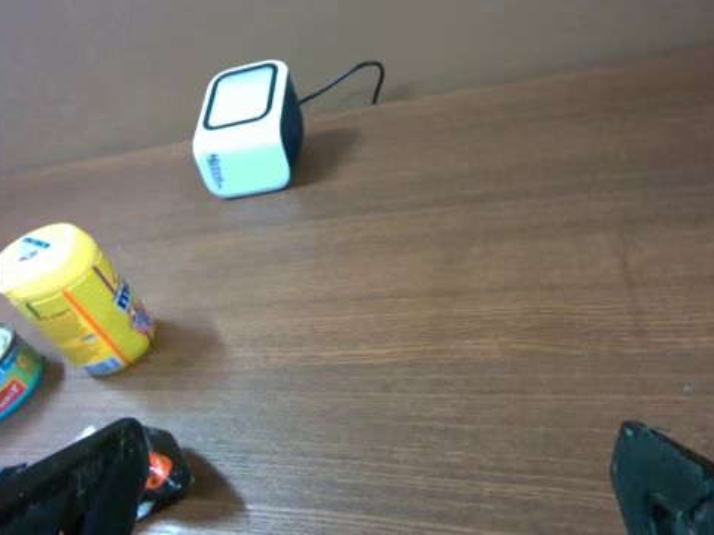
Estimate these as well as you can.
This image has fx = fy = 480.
I need the approach-axis distance from the fingertips to the yellow canister. Give it in centimeters. Just the number.
=> 17.3
How far do the fingertips need to slide left or right to match up with the yellow canister? Give it in centimeters.
=> left 18.7
